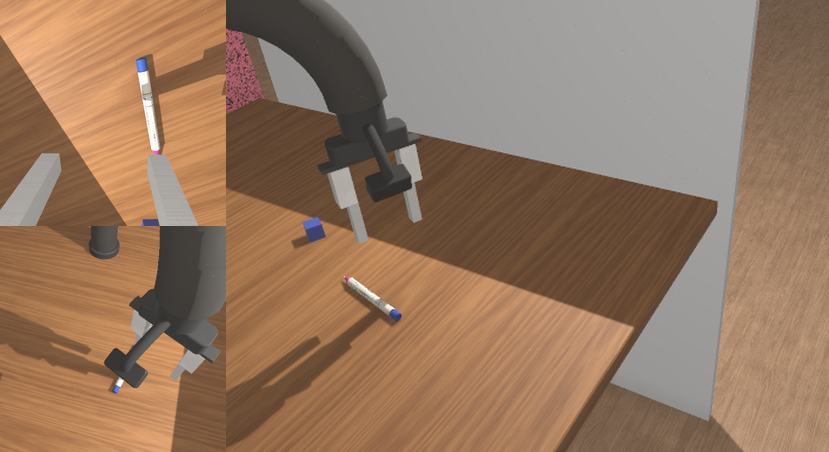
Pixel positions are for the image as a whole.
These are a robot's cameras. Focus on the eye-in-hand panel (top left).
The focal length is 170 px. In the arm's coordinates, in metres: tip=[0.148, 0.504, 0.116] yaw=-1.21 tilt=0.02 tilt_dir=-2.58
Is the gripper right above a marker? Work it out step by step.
Marker: at (148, 103)
Going straight down, the gripper lands at: (109, 113)
Error right in the image ≈ 0.048 m
Error up in the image ≈ 0.018 m
Image right, in the arm's axes = (cos(yaw), sin(yaw)) = (cos(-1.21), sin(-1.21)) = (0.353, -0.936)
Image up, in the arm's axes = (-sin(yaw), cos(yaw)) = (0.936, 0.353)
Move = error right × image right + error up × image up = 0.048 × (0.353, -0.936) + 0.018 × (0.936, 0.353) = (0.034, -0.039) m
New position = tip + move = (0.148, 0.504) + (0.034, -0.039) = (0.182, 0.465) m
Length of the move = √(0.034² + (-0.039)²) = 0.052 m
Lined up (within 0.02 m)? 0.052 ≥ 0.02, so no
